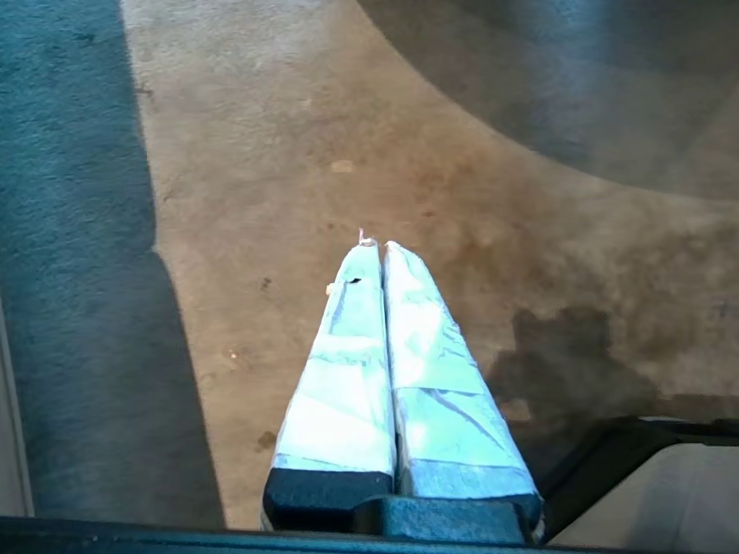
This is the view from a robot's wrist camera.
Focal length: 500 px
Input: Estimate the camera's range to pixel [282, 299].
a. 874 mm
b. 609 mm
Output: b. 609 mm
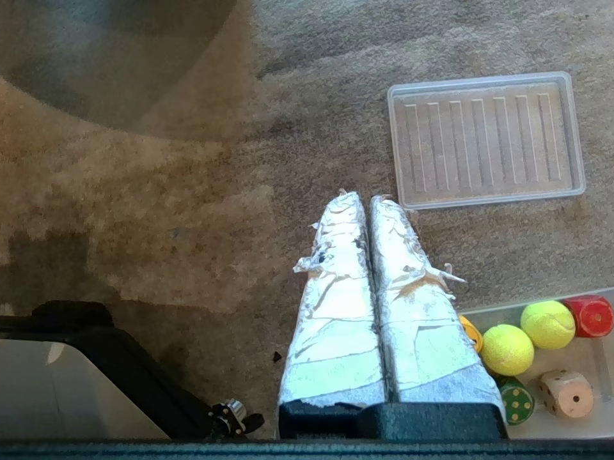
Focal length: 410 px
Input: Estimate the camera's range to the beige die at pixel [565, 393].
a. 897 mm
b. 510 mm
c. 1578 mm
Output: b. 510 mm
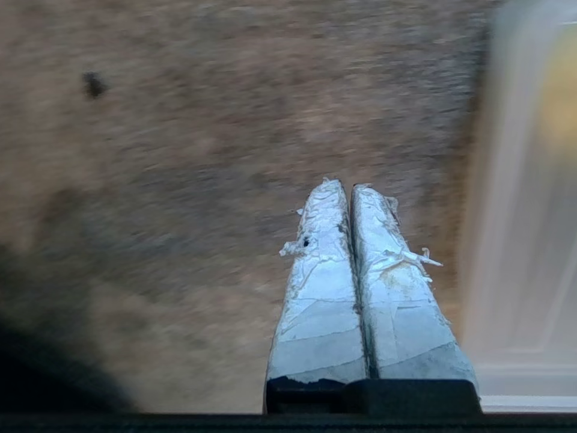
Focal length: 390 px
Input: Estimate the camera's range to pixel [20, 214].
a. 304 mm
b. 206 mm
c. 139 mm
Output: a. 304 mm
